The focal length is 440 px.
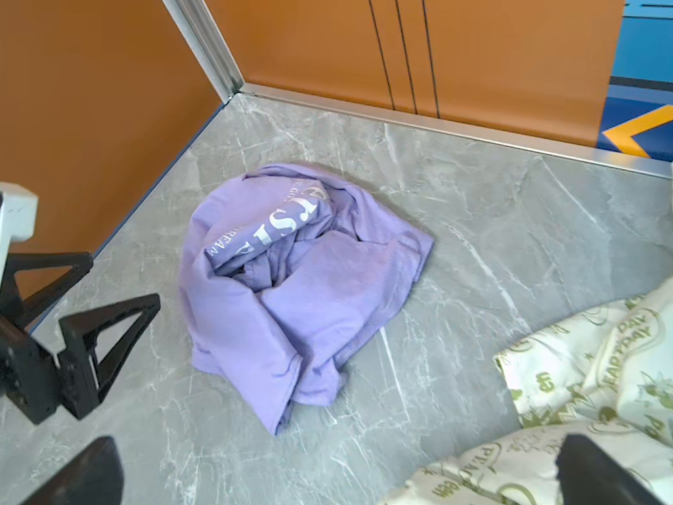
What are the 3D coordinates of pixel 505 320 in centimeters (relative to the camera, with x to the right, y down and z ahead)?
(16.3, 5.9, 43.4)

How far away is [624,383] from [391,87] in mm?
451

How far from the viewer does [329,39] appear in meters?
0.611

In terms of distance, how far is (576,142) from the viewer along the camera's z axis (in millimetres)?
532

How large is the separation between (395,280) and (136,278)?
1.187 feet

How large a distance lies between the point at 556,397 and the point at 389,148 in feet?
1.125

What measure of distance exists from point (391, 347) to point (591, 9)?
36.3 cm

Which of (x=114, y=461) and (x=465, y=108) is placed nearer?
(x=114, y=461)

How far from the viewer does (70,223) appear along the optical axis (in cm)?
67.6

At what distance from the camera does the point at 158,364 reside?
0.530 m

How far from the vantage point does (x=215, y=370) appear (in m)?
0.501

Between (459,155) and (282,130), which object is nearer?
(459,155)

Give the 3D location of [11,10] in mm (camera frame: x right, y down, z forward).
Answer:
(-400, -280, 522)

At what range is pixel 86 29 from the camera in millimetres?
596

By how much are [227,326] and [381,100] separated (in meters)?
0.395

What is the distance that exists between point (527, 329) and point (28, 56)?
665mm

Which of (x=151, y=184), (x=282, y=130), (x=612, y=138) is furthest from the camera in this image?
(x=151, y=184)

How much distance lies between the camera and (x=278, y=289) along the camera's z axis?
446 millimetres

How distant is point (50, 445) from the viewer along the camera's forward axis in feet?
1.695

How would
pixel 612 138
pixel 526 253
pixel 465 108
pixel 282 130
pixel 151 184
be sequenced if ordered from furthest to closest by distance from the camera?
pixel 151 184, pixel 282 130, pixel 465 108, pixel 612 138, pixel 526 253

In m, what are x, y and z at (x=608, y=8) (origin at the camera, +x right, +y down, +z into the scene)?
(0.255, -0.215, 0.392)

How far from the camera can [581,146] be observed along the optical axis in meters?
0.513

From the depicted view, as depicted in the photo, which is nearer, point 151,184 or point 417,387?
point 417,387
